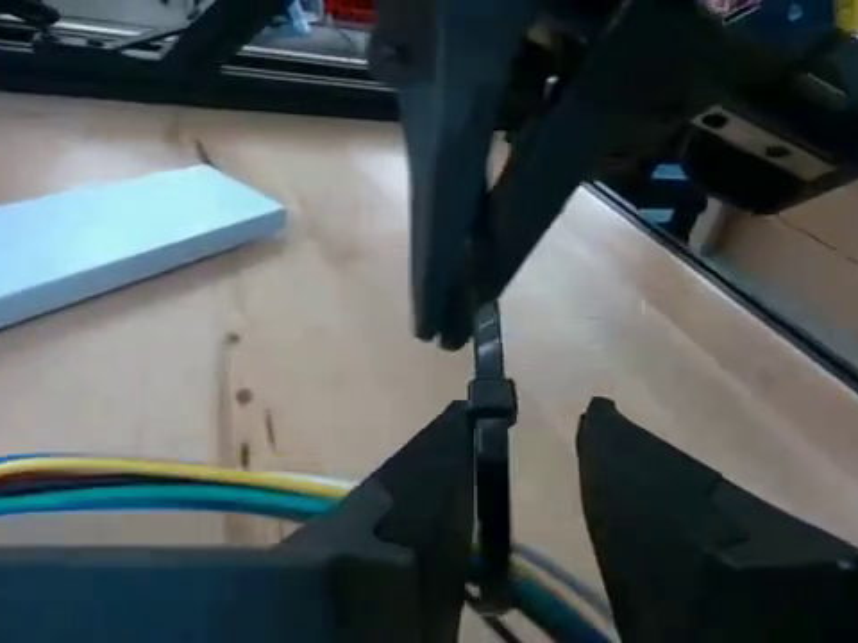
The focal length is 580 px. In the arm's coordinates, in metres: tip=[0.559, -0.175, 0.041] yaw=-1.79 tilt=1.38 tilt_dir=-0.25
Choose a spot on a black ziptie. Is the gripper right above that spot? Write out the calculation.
Black ziptie: pixel (488, 468)
Spot straight below the gripper: (475, 572)
Error right in the picture ≈ -0.008 m, after correcting for the viewing angle (in raw pixels, the point is right of the landing spot)
Error up in the picture ≈ -0.017 m, after correcting for the viewing angle (in raw pixels, the point is above the landing spot)
Picture right, in the arm's axes = (cos(yaw), sin(yaw)) = (cos(-1.79), sin(-1.79)) = (-0.217, -0.976)
Picture up, in the arm's axes = (-sin(yaw), cos(yaw)) = (0.976, -0.217)
Move = error right × picture right + error up × picture up = -0.008 × (-0.217, -0.976) + (-0.017) × (0.976, -0.217) = (-0.015, 0.011) m
New position = tip + move = (0.559, -0.175) + (-0.015, 0.011) = (0.544, -0.164) m
Length of the move = √((-0.015)² + 0.011²) = 0.019 m
Lined up (within 0.02 m)? 0.019 < 0.02, so yes
